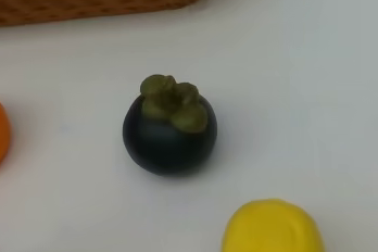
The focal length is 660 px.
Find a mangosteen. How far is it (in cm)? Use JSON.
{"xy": [168, 127], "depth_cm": 41.1}
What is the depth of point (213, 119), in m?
0.43
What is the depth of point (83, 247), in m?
0.42
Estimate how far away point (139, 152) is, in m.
0.42
